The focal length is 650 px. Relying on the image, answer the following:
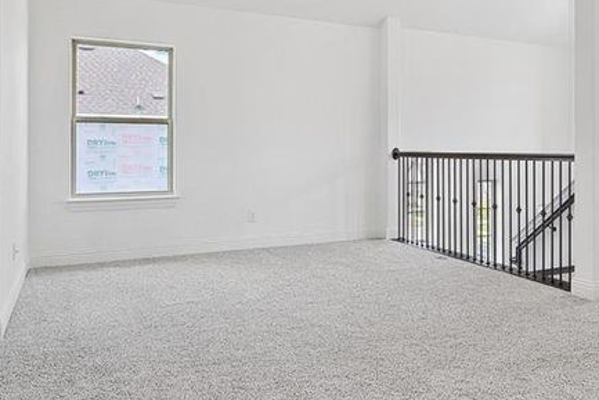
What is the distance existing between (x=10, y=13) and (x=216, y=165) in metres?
2.68

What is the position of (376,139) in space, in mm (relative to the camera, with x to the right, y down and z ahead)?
(855, -668, 7059)

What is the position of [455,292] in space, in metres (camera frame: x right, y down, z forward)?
(1.06, 0.63, 4.36)

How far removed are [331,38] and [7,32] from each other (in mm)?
3558

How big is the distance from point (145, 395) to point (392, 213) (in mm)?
4474

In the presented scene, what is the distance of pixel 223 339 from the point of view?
11.6ft

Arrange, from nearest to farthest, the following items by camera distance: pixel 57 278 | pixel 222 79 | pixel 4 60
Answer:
pixel 4 60 < pixel 57 278 < pixel 222 79

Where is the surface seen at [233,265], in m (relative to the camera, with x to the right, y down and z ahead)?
(-0.52, 0.53, 5.75)

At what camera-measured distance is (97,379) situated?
305cm

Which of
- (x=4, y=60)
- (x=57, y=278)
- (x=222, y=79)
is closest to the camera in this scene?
(x=4, y=60)

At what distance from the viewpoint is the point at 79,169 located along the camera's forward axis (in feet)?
20.1

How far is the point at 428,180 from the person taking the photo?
6.70 m

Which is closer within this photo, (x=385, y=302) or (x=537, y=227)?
(x=385, y=302)

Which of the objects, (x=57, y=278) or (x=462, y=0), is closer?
(x=57, y=278)

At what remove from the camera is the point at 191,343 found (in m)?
3.51

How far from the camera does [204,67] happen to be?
6.37 meters

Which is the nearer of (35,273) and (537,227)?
(35,273)

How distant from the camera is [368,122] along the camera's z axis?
7.05m

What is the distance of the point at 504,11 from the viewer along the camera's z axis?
706 cm

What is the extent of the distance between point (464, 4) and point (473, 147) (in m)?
1.74

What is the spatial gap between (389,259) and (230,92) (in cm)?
226

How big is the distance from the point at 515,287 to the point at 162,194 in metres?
3.39

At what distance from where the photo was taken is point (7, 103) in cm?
402
